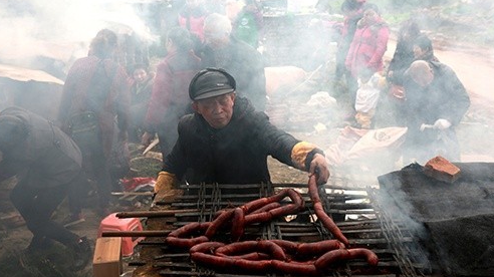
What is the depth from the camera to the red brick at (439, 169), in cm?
338.8
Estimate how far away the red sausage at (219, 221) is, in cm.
284.6
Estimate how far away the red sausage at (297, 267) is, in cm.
255.3
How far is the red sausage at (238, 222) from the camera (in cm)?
282.8
